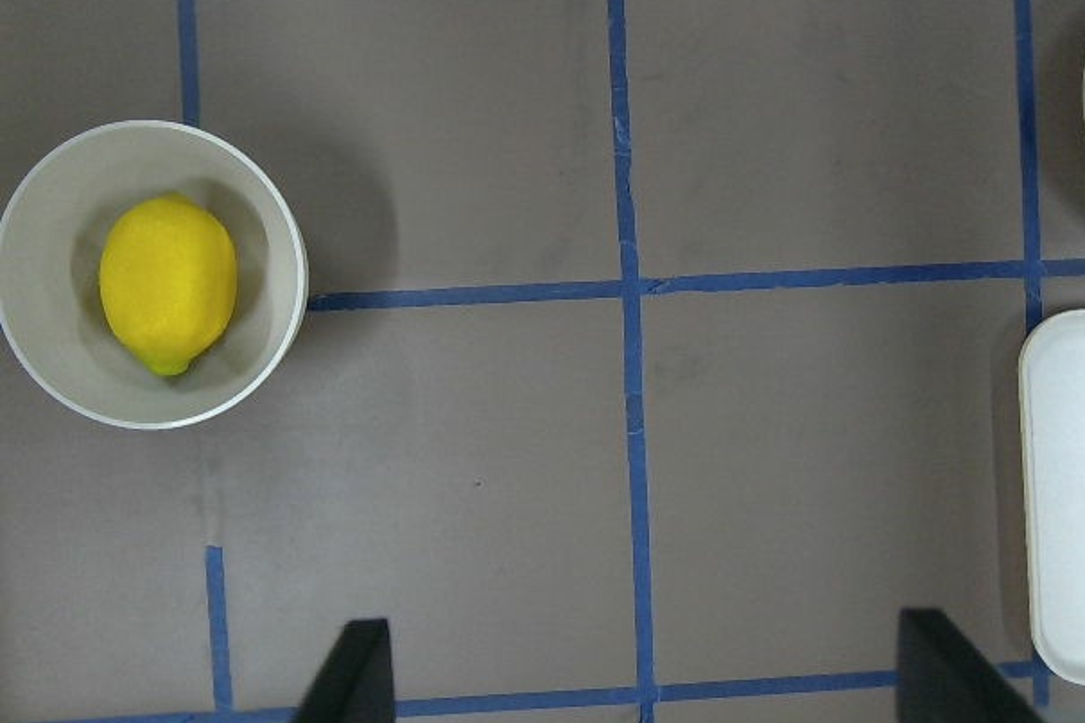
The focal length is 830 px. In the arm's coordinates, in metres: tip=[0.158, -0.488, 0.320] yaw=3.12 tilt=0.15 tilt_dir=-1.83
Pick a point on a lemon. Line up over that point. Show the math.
Lemon: at (167, 282)
Going straight down, the gripper lands at: (582, 449)
Error right in the image ~ -0.207 m
Error up in the image ~ 0.095 m
Image right, in the arm's axes = (cos(yaw), sin(yaw)) = (cos(3.12), sin(3.12)) = (-1.000, 0.022)
Image up, in the arm's axes = (-sin(yaw), cos(yaw)) = (-0.022, -1.000)
Move = error right * image right + error up * image up = -0.207 * (-1.000, 0.022) + 0.095 * (-0.022, -1.000) = (0.205, -0.100) m
Goal = tip + move = (0.158, -0.488) + (0.205, -0.100) = (0.363, -0.588) m
Distance to move = sqrt(0.205**2 + (-0.100)**2) = 0.228 m
Lined up already (within 0.02 m)? 0.228 >= 0.02, so no
